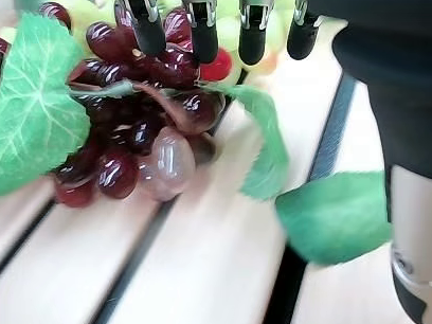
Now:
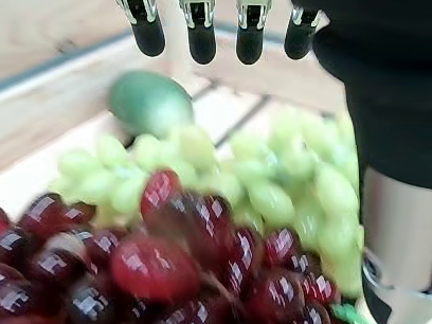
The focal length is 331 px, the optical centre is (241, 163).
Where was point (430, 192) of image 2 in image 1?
on the gripper
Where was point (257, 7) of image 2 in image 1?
on the gripper
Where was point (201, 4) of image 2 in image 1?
on the gripper
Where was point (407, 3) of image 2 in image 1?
on the gripper
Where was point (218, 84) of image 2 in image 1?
out of view
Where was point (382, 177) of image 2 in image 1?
on the gripper
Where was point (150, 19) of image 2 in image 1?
on the gripper
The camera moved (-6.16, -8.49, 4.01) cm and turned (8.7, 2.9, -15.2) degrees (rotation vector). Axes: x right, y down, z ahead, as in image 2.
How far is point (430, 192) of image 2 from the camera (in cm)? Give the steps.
In image 1: it moves with the camera, so can't triangulate
Estimated depth: about 6.4 cm
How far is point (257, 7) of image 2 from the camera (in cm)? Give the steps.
In image 1: it moves with the camera, so can't triangulate
Estimated depth: about 15.1 cm
